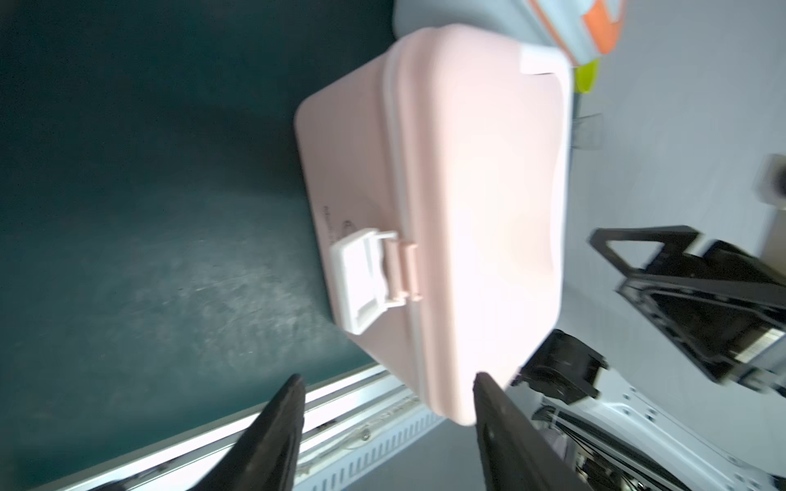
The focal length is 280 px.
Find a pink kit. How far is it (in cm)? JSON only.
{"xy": [435, 138], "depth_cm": 12.3}
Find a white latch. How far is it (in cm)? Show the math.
Position in the image: (372, 283)
Edge pixels: (371, 228), (379, 316)
Span in the image = sqrt((379 - 371)**2 + (316 - 228)**2) = 88 px
True span ~ 4.3 cm
Depth = focal length * true span / span in the image = 280 * 4.3 / 88 = 13.7 cm
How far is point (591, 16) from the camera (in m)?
0.209
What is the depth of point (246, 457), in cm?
6.2
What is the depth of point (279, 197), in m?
0.222
